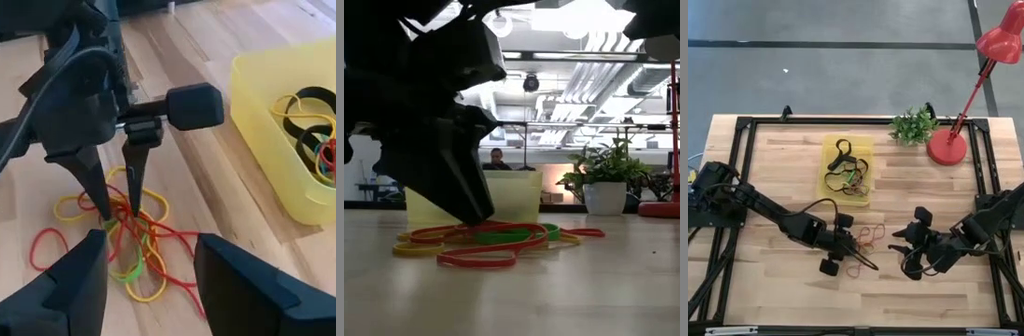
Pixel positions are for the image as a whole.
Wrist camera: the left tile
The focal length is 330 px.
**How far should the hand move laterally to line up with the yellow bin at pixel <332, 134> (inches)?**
Close to 7.4 in to the right.

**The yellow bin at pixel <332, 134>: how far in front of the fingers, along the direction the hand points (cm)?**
21.6 cm more.

